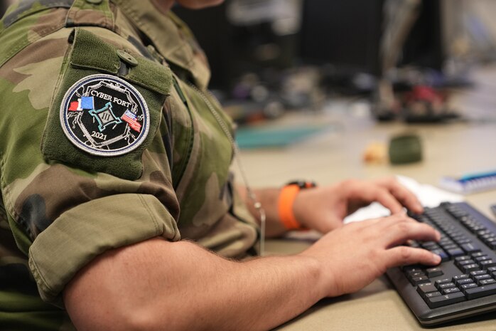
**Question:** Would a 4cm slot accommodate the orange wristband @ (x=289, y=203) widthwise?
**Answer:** Yes.

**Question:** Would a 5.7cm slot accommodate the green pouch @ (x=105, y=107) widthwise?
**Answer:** No.

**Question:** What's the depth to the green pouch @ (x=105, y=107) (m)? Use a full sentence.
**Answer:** In camera coordinates, the green pouch @ (x=105, y=107) has a depth of 0.751m.

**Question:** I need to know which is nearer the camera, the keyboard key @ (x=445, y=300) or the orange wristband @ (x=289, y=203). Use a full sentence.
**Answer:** Looking at the keyboard key @ (x=445, y=300) and the orange wristband @ (x=289, y=203), the camera sits closer to the keyboard key.

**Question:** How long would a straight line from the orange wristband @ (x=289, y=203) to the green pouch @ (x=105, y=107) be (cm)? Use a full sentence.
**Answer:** The estimated distance from the green pouch @ (x=105, y=107) to the orange wristband @ (x=289, y=203) is 38.5cm.

